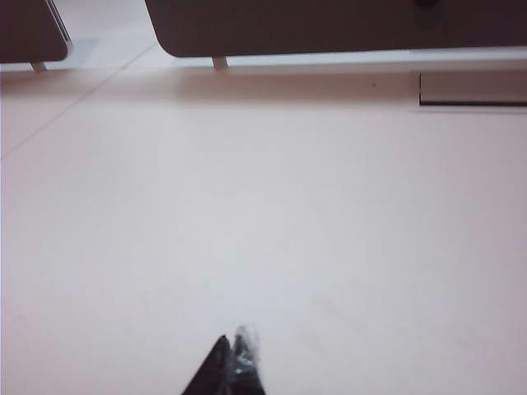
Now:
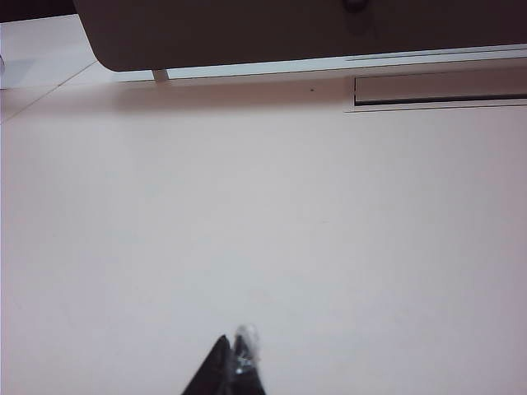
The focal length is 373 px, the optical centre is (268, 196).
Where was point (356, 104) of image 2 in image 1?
[421, 103]
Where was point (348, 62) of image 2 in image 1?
[415, 55]
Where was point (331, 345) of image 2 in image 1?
[391, 360]
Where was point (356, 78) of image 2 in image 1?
[421, 74]
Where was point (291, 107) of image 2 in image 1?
[351, 103]
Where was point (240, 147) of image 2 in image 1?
[300, 145]
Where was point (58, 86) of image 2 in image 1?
[122, 69]
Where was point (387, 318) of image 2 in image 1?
[449, 340]
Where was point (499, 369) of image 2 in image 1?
out of view
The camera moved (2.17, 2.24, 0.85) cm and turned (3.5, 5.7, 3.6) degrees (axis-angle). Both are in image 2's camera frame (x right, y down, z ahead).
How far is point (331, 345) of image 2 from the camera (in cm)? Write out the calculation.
In image 1: (391, 360)
Lens distortion: small
Corrected for the turn = (391, 360) rotated by (-3.5, -5.7, -3.6) degrees = (365, 376)
Parallax in x = 365 - 331 = 34 px
Pixels from centre = 365 - 268 = 97 px
Depth = (focal length * move right - pixels from centre * move ahead) / parallax = (373 * 2.17 - 97 * 0.85) / 34 = (809.41 - 82.45) / 34 = 726.96 / 34 = 21.4 cm
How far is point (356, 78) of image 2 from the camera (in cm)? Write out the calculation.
In image 1: (421, 74)
Lens distortion: small
Corrected for the turn = (421, 74) rotated by (-3.5, -5.7, -3.6) degrees = (370, 95)
Parallax in y = 95 - 78 = 17 px
Pixels from centre = 95 - 196 = -101 px
Depth = (focal length * move down - pixels from centre * move ahead) / parallax = (373 * 2.24 - (-101) * 0.85) / 17 = (835.52 - (-85.85)) / 17 = 921.37 / 17 = 54.2 cm
